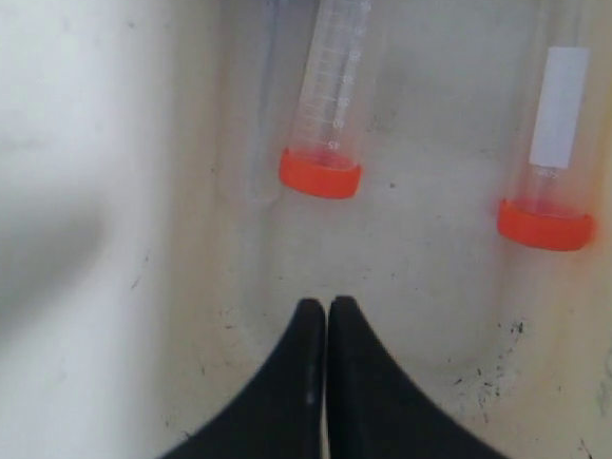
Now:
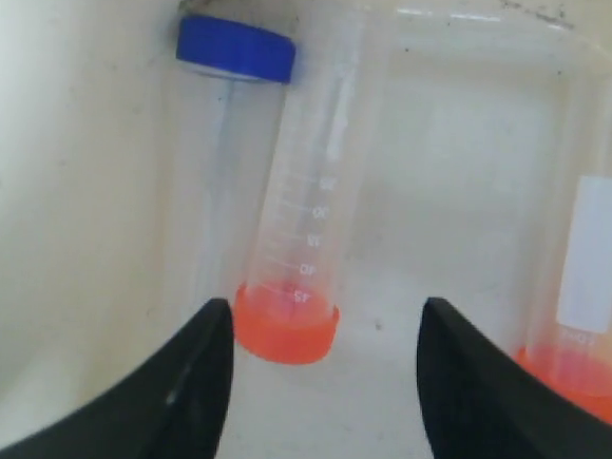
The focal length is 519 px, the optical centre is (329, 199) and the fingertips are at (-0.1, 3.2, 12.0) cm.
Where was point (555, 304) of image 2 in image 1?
[529, 150]
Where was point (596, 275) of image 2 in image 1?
[560, 123]
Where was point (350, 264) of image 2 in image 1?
[371, 132]
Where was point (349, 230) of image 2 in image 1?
[371, 104]
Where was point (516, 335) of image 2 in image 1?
[502, 183]
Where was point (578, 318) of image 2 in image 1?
[546, 158]
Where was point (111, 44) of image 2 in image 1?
out of view
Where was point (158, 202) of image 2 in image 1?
[221, 77]
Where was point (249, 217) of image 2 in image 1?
[291, 92]
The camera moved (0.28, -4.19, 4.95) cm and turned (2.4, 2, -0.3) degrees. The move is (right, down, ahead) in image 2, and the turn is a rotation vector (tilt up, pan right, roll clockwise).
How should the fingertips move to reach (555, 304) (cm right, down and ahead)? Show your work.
Match in image 1: (529, 150)
Lens distortion: small
With the camera's turn undone = (529, 150) rotated by (-2.4, -2, 0.3) degrees = (508, 173)
Parallax in y = 173 − 304 = -131 px
Pixels from centre = 173 − 199 = -26 px
Depth = (focal length × move down − pixels from centre × move ahead) / parallax = (519 × (-4.19) − (-26) × 4.95) / (-131) = (-2174.61 − (-128.7)) / (-131) = -2045.91 / (-131) = 15.6 cm
Right of the camera = (x − centre x) × depth / focal length = (555 − 329) × 15.6 / 519 = 6.8 cm
Down from the camera = (y − centre y) × depth / focal length = (304 − 199) × 15.6 / 519 = 3.2 cm
Offset = (right, down, depth) − fingertips = (6.8, 3.2, 15.6) − (-0.1, 3.2, 12.0) = (6.9, 0.0, 3.6) cm
Between the fingers? no
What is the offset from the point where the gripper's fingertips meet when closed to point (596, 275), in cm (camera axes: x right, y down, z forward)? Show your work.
Match in image 1: (560, 123)
Lens distortion: small
With the camera's turn undone = (560, 123) rotated by (-2.4, -2, 0.3) degrees = (538, 147)
Parallax in y = 147 − 275 = -128 px
Pixels from centre = 147 − 199 = -52 px
Depth = (focal length × move down − pixels from centre × move ahead) / parallax = (519 × (-4.19) − (-52) × 4.95) / (-128) = (-2174.61 − (-257.4)) / (-128) = -1917.21 / (-128) = 15.0 cm
Right of the camera = (x − centre x) × depth / focal length = (596 − 329) × 15.0 / 519 = 7.7 cm
Down from the camera = (y − centre y) × depth / focal length = (275 − 199) × 15.0 / 519 = 2.2 cm
Offset = (right, down, depth) − fingertips = (7.7, 2.2, 15.0) − (-0.1, 3.2, 12.0) = (7.8, -1.0, 3.0) cm
Between the fingers? no
